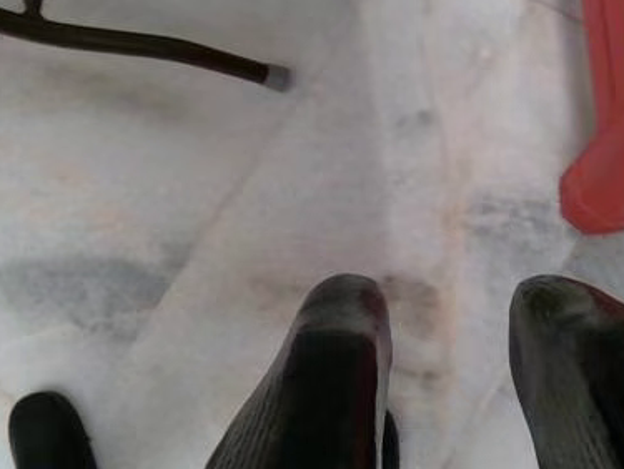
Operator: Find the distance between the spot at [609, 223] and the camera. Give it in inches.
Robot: I'd say 23.9 in.
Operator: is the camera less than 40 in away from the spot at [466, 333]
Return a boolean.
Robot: True
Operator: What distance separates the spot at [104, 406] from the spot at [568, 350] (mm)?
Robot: It's about 643 mm.
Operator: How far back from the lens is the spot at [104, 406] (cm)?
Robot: I'd estimate 65.4 cm.
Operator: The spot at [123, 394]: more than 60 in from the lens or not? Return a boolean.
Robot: False
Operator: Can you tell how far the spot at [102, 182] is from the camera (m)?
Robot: It's 0.692 m away.
